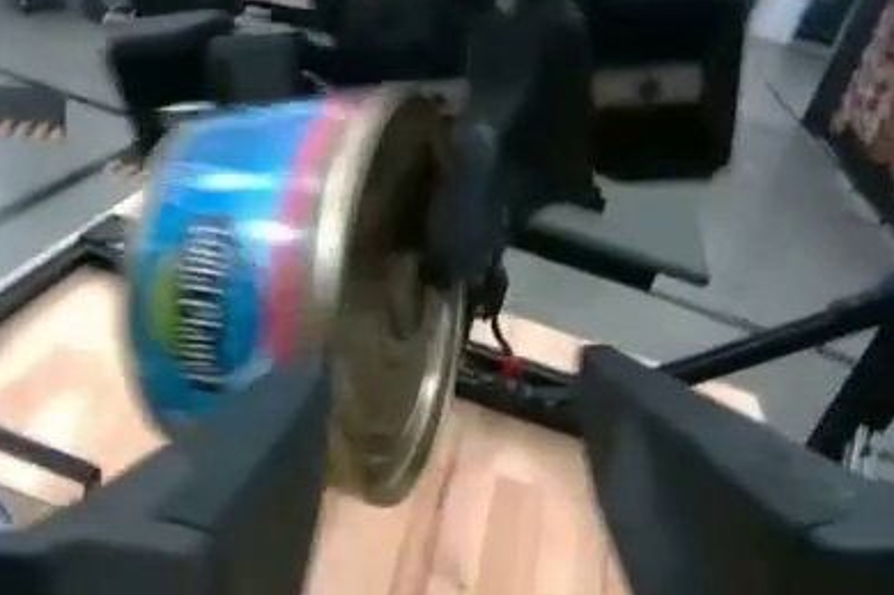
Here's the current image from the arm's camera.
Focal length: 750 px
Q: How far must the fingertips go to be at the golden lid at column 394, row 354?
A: The fingertips are 0.041 m from the golden lid at column 394, row 354.
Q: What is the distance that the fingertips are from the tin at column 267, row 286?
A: 0.035 m away.
